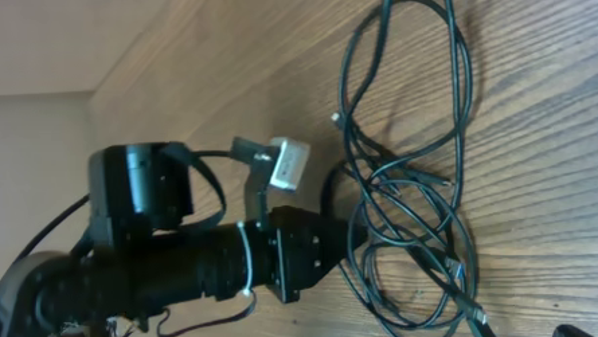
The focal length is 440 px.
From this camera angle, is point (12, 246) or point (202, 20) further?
point (12, 246)

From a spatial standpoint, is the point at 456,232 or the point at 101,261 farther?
the point at 456,232

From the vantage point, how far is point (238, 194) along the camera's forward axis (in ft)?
1.900

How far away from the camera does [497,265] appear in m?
0.318

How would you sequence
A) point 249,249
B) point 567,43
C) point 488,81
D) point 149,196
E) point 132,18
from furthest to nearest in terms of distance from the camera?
point 132,18 → point 249,249 → point 149,196 → point 488,81 → point 567,43

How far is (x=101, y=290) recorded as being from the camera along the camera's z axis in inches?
11.39

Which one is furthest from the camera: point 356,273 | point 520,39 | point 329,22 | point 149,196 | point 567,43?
point 356,273

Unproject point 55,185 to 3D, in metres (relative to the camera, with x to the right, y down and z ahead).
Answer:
(-0.470, 0.035, 0.888)

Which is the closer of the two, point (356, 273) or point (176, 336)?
point (356, 273)

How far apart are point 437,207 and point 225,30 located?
12.78 inches

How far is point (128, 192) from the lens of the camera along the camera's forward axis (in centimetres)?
32.2

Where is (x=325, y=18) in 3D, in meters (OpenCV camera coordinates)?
(0.025, -0.135, 0.397)

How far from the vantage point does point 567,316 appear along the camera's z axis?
286 millimetres

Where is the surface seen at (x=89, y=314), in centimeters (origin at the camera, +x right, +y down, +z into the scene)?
(-13.3, 9.4, 28.5)

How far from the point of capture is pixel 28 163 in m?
0.871

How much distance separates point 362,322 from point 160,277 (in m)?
0.230

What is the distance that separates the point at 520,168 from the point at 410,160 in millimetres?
92

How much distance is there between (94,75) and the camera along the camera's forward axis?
833 millimetres

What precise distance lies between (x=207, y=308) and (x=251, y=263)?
443 millimetres

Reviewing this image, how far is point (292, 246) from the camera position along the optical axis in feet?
1.150

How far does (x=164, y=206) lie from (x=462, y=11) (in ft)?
0.835

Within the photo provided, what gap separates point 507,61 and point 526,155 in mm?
65

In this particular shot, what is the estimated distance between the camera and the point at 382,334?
1.423ft
